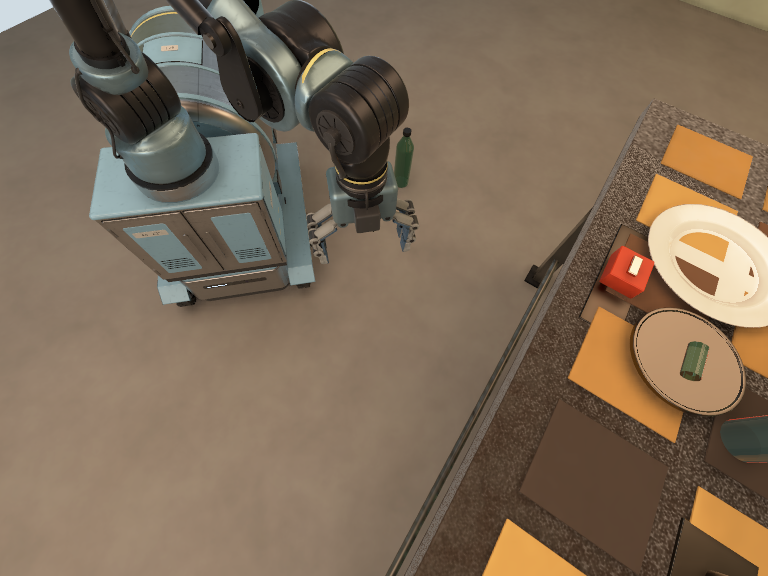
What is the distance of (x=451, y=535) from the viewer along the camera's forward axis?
0.47m

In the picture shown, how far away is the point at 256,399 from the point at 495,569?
99.5cm

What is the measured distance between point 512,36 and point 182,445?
110.31 inches

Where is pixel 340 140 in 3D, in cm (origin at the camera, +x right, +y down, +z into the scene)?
(-4.2, -14.4, 35.2)

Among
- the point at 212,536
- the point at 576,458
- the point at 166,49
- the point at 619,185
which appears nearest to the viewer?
the point at 576,458

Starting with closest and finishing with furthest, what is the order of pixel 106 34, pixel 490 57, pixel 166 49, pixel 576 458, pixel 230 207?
pixel 576 458, pixel 106 34, pixel 230 207, pixel 166 49, pixel 490 57

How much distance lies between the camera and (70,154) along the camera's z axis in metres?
1.69

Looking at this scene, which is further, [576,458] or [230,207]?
[230,207]

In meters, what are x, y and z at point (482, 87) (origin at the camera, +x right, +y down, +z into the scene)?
(0.561, -1.142, 2.050)

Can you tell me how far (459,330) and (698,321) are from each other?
2.771 feet

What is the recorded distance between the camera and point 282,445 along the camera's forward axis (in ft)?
3.94

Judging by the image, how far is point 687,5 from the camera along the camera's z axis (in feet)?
8.36

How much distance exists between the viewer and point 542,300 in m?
1.48

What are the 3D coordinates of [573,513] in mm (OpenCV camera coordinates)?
(256, 305, 487)

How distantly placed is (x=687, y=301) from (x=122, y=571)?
1.56m

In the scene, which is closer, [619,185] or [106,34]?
[106,34]

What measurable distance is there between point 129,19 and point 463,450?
297.4 cm

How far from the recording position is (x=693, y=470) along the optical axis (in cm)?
52.2

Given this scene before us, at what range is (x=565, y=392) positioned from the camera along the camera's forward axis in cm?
56.2

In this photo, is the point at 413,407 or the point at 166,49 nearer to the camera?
the point at 166,49

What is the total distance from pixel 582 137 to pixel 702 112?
0.80 m

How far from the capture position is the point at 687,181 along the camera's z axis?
30.31 inches

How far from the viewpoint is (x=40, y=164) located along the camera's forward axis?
5.448 ft
